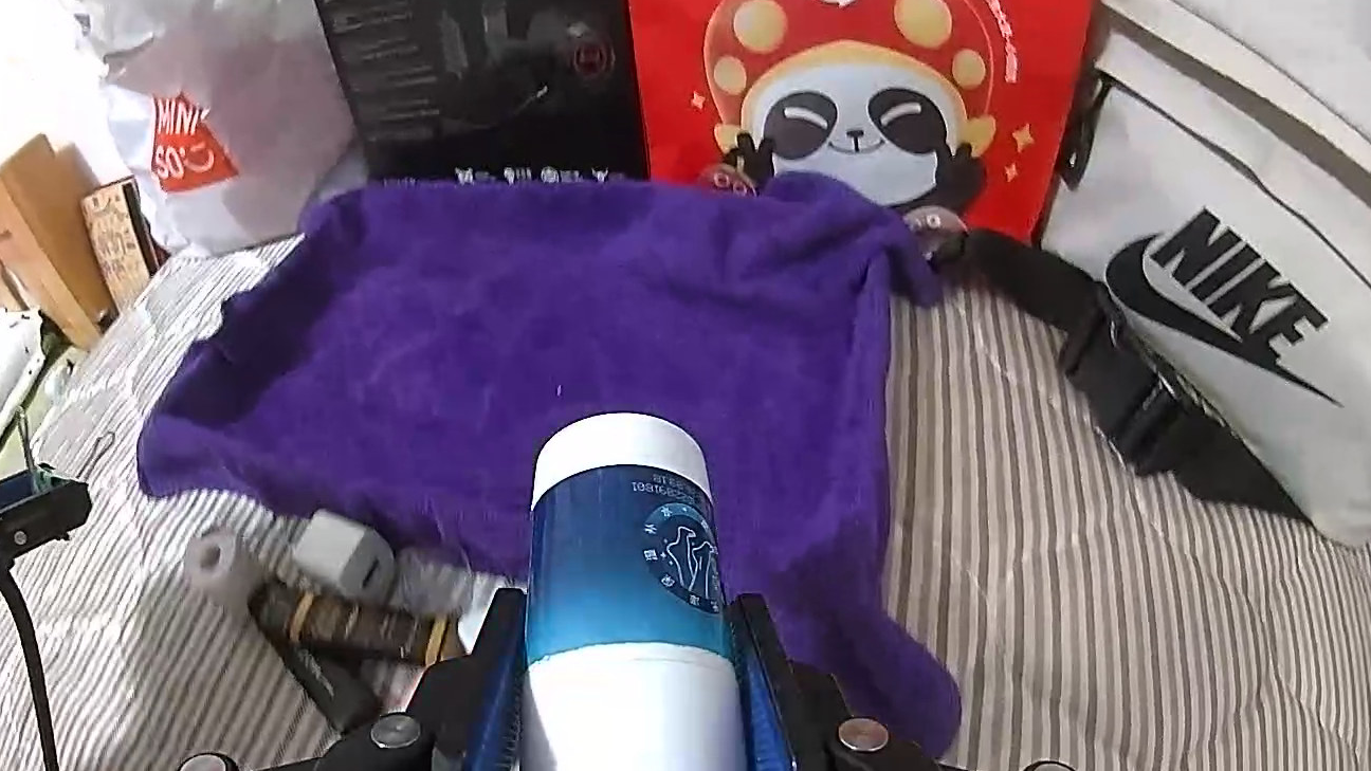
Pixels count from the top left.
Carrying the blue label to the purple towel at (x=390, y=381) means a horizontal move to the left in the frame.
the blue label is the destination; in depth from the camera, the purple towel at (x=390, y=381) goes closer
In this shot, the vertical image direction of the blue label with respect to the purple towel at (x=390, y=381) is down.
